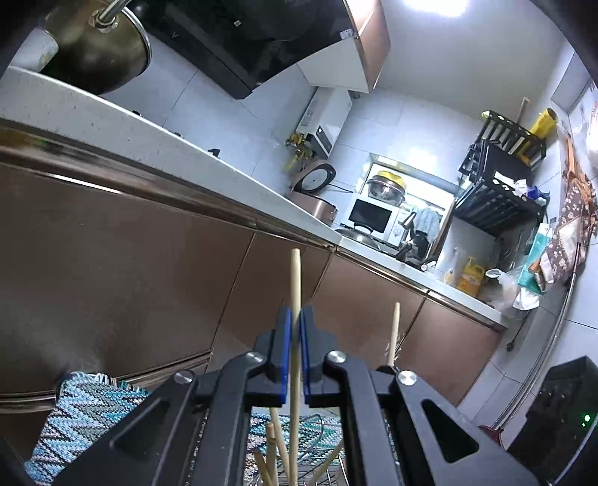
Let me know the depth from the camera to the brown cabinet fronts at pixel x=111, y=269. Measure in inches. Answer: 8.3in
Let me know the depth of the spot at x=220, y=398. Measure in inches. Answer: 2.7in
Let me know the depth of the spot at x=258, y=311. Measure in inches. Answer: 24.1in
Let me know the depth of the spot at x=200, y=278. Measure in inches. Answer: 14.2in
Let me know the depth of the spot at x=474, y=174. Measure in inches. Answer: 33.0in
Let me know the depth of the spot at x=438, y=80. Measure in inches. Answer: 41.9in
